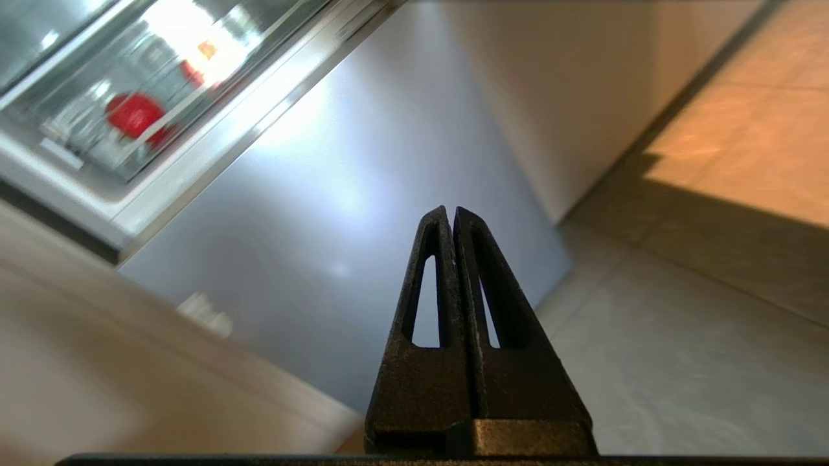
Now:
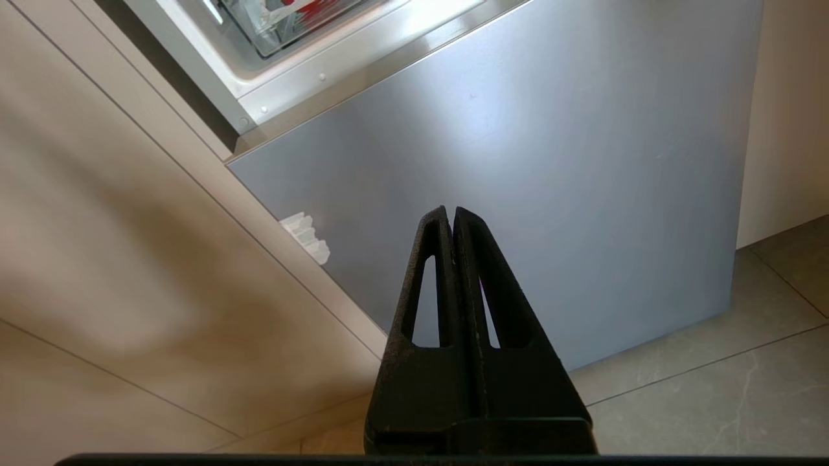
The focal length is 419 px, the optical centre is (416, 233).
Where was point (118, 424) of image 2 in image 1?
out of view
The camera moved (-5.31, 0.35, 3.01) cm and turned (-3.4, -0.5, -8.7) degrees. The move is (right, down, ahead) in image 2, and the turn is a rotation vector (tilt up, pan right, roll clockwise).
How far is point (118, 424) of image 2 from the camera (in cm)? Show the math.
In image 1: out of view, so can't triangulate
Estimated depth ≈ 94.8 cm
